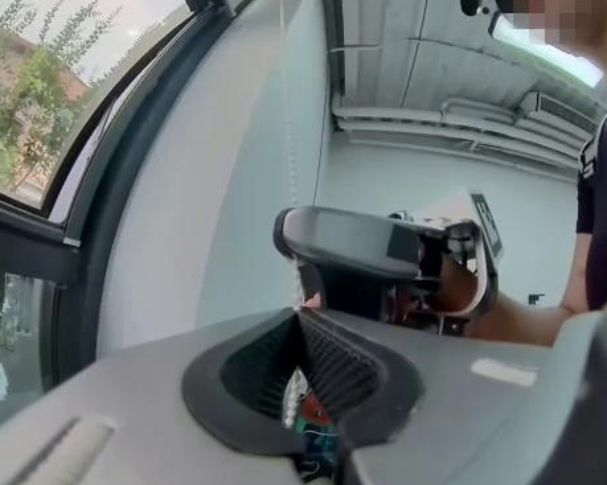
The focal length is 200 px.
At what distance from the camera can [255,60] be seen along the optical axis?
1.005ft

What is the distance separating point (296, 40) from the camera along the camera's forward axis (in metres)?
0.400

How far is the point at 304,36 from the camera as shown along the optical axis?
0.470 meters

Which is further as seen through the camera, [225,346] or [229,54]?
[229,54]

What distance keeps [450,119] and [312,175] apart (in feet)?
4.789

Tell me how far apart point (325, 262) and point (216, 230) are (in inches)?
7.86

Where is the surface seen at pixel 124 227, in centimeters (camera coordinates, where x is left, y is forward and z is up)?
(31.8, 28.3, 1.5)

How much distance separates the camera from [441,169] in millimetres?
1749

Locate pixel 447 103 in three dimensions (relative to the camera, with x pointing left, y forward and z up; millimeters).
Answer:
(-1223, 1206, 1104)

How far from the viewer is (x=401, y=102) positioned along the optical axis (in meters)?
1.584

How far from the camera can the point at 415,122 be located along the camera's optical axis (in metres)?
1.536

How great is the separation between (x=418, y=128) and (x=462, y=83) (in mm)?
612

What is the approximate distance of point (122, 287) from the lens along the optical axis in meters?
0.263

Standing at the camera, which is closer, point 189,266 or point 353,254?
point 353,254

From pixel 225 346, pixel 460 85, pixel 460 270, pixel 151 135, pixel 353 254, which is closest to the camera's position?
pixel 225 346

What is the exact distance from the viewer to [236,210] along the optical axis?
0.286 m

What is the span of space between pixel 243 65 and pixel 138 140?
269mm

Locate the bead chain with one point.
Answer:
[292, 176]
